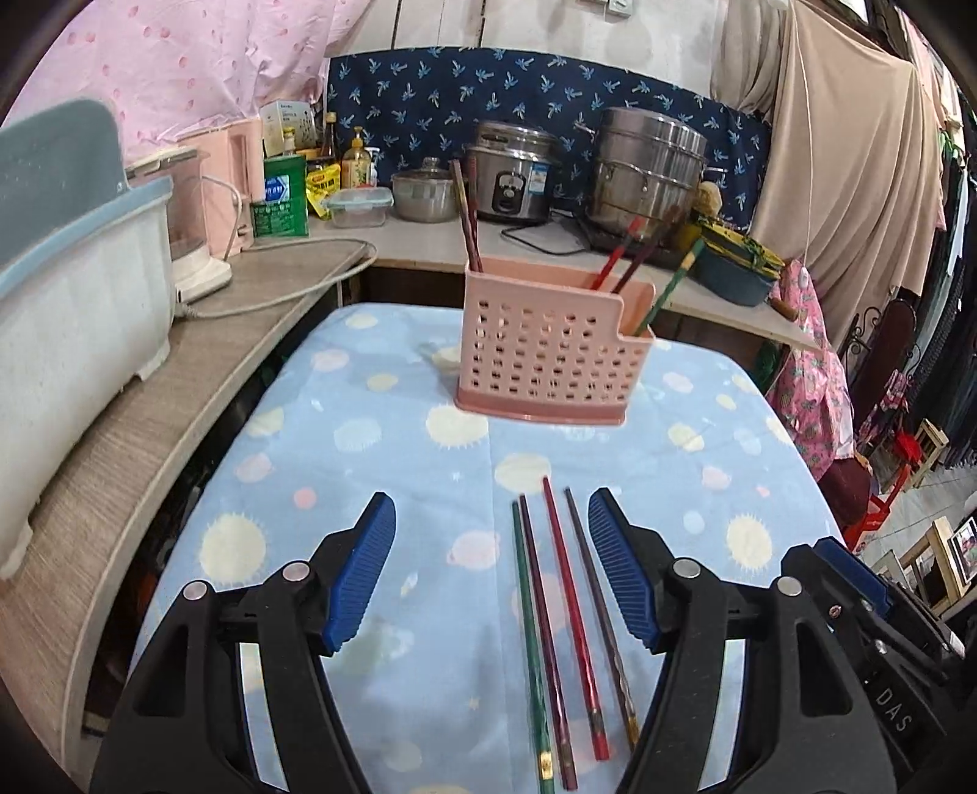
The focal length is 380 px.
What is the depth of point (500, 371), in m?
0.353
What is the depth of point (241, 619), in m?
0.059
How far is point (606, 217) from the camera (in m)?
0.784
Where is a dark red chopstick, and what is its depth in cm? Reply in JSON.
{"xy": [534, 571], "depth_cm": 25.2}
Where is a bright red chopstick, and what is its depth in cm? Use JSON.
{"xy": [588, 682], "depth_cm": 18.6}
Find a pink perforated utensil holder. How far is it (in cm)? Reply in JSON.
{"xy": [544, 349], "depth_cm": 33.4}
